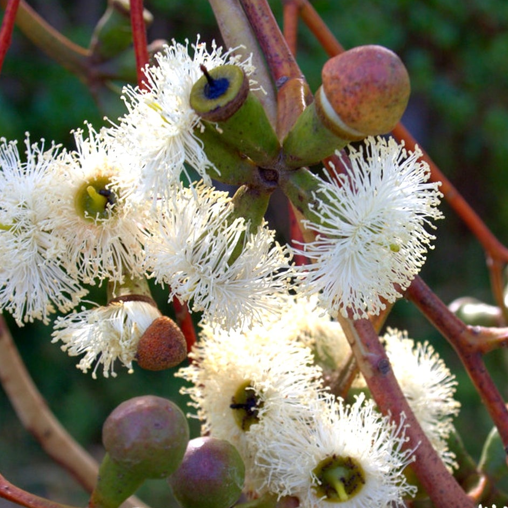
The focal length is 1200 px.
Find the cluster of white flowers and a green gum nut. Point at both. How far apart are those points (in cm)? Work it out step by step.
Cluster of white flowers: at (181, 224), depth ≈ 15.3 cm
Green gum nut: at (349, 105), depth ≈ 14.0 cm
Gap across the image ≈ 2.5 cm
Depth gap = 15.3 - 14.0 = 1.3 cm
Distance = sqrt(gap across the image^2 + depth gap^2) = sqrt(2.5^2 + 1.3^2) = 2.8 cm
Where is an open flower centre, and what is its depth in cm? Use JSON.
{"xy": [338, 478], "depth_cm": 16.6}
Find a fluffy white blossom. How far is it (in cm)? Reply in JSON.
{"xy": [18, 236], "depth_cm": 16.4}
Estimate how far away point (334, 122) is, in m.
0.14
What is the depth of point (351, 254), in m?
0.15
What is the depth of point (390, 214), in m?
0.16
